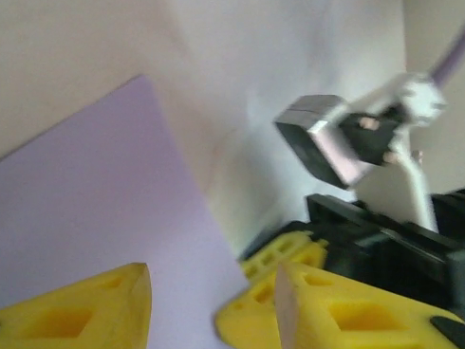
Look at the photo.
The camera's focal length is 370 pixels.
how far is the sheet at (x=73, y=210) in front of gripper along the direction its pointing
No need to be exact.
About 4cm
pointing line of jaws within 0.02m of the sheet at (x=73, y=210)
Nope
